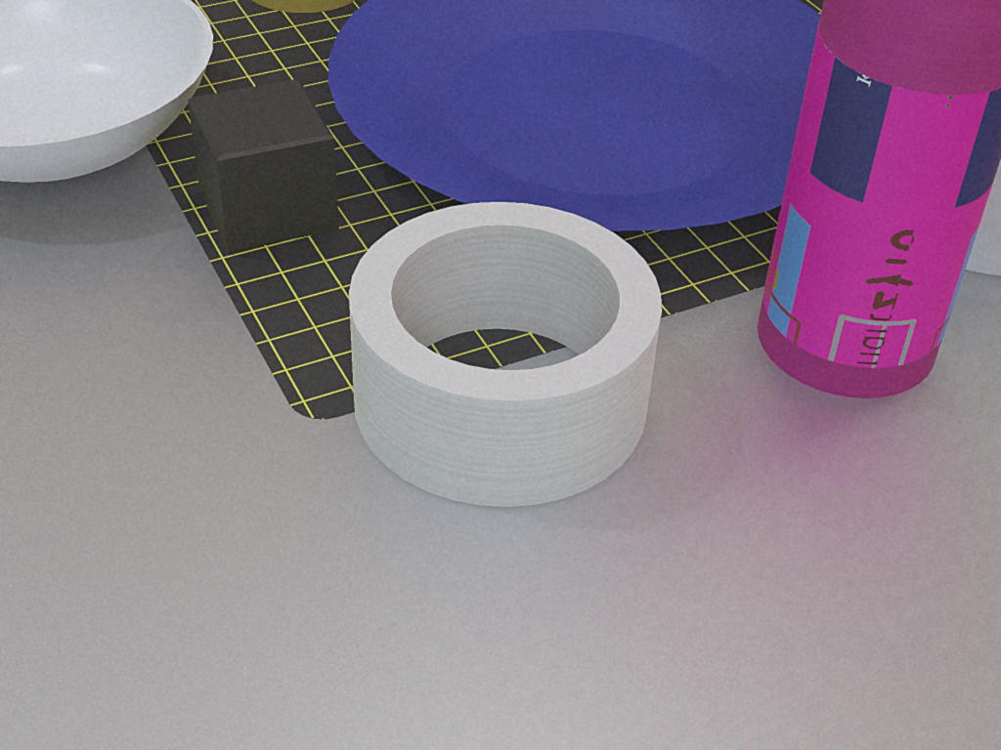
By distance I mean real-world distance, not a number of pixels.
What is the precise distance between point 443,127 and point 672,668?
0.291m

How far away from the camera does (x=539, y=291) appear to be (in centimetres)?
52.0

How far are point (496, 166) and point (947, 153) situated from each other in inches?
8.51

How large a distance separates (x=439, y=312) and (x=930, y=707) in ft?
0.709

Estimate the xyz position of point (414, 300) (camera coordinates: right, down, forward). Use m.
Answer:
(-0.030, -0.026, 0.505)

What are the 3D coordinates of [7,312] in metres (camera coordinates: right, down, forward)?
(-0.184, -0.023, 0.532)

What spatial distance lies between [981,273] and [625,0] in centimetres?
23.7

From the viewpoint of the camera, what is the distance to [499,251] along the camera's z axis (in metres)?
0.511

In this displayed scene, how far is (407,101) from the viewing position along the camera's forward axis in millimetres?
632

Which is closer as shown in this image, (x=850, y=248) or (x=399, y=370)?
(x=399, y=370)

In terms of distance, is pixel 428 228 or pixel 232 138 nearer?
pixel 428 228

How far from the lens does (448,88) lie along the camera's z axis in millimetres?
652

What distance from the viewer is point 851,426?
0.504m

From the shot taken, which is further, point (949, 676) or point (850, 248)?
point (850, 248)

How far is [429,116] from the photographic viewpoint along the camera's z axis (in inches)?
24.76

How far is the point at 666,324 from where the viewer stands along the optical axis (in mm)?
541

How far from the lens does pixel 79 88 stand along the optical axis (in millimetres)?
641

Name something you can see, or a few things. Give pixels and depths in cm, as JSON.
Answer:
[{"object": "plate", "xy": [583, 102], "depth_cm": 64.7}]
